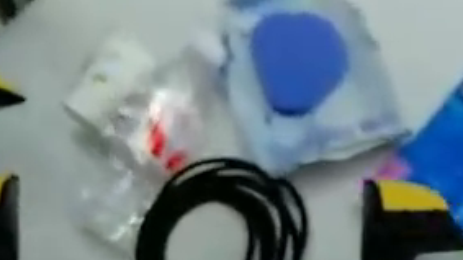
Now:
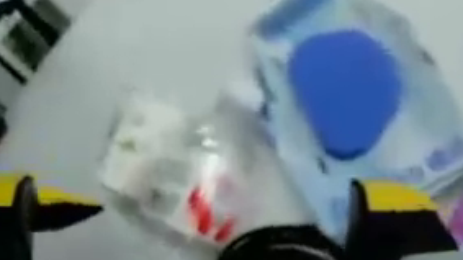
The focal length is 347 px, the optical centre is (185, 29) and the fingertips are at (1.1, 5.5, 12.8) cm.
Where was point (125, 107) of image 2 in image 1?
[100, 47]
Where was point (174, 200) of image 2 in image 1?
[135, 123]
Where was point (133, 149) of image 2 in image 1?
[104, 81]
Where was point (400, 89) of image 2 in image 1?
[345, 66]
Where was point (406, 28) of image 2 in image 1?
[360, 18]
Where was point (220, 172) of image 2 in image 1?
[178, 109]
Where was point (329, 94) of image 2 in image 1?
[284, 61]
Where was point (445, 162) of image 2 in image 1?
[375, 128]
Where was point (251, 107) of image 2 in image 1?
[213, 62]
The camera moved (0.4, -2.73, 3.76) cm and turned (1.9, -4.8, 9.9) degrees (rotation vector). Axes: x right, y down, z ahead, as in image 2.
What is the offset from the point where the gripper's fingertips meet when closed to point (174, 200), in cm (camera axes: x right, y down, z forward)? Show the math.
Match in image 1: (135, 123)
Lens distortion: too large to triangulate
Estimated depth ≈ 18.8 cm
Right of the camera ≈ -0.7 cm
Down from the camera ≈ 10.2 cm
Offset = (right, down, depth) - fingertips = (-0.7, 10.2, 18.8) - (1.1, 5.5, 12.8) = (-1.8, 4.7, 6.0) cm
Would the fingertips close on that exact spot? no
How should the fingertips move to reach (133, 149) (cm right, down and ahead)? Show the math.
Match in image 1: (104, 81)
Lens distortion: too large to triangulate
Estimated depth ≈ 24.6 cm
Right of the camera ≈ -3.9 cm
Down from the camera ≈ 9.0 cm
Offset = (right, down, depth) - fingertips = (-3.9, 9.0, 24.6) - (1.1, 5.5, 12.8) = (-5.0, 3.5, 11.8) cm
Would the fingertips close on that exact spot? no
